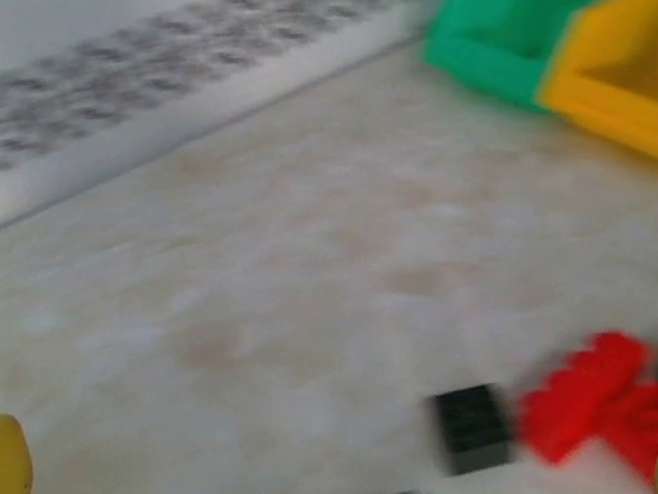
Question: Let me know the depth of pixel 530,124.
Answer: about 0.483 m

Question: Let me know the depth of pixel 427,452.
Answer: about 0.298 m

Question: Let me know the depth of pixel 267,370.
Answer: about 0.346 m

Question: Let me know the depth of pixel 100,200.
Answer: about 0.487 m

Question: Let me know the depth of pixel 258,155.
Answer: about 0.504 m

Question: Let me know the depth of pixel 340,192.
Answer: about 0.453 m

